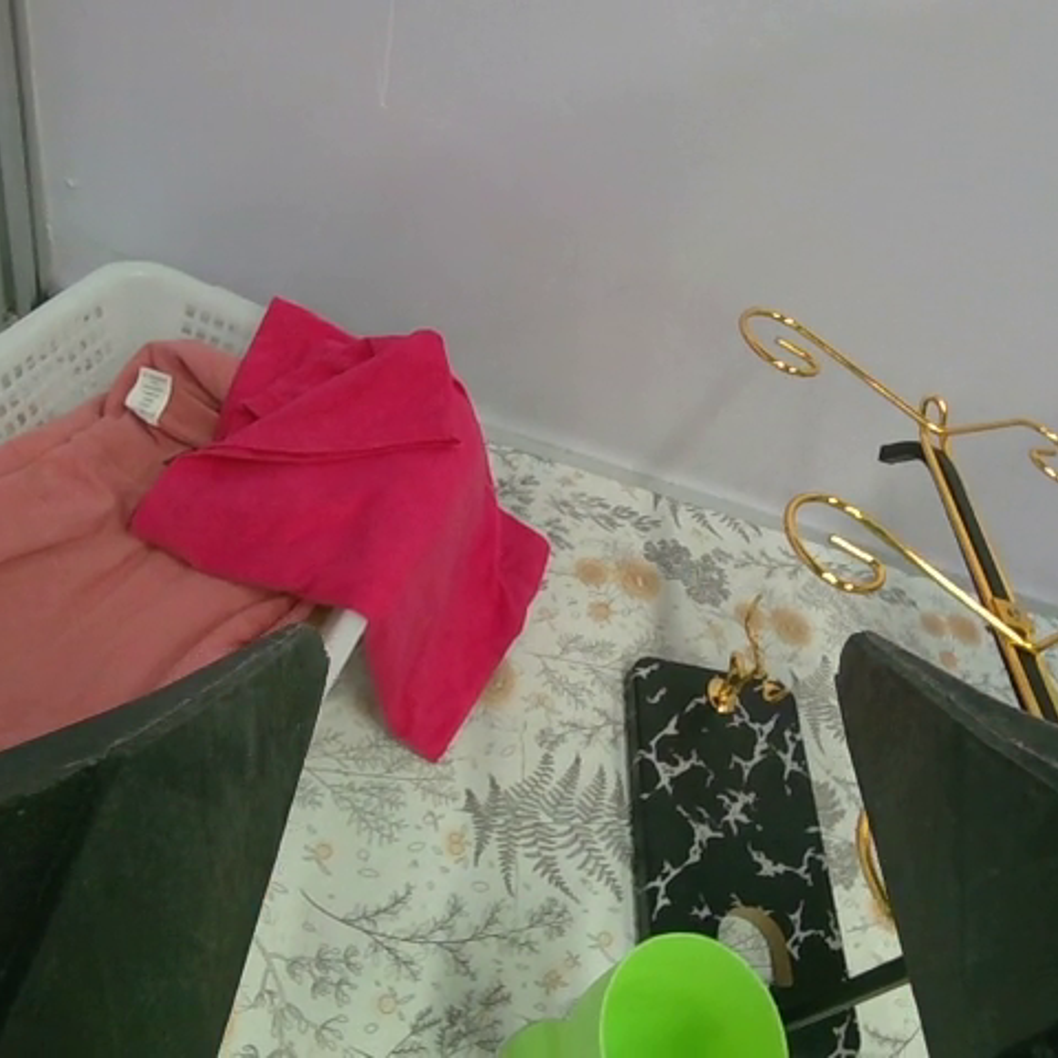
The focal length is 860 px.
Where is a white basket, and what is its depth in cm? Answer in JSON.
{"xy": [69, 347], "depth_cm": 53.5}
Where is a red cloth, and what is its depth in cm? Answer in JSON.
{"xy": [338, 490], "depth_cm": 52.0}
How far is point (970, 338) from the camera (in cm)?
69.2
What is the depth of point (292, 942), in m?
0.45
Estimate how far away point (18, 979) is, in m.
0.07
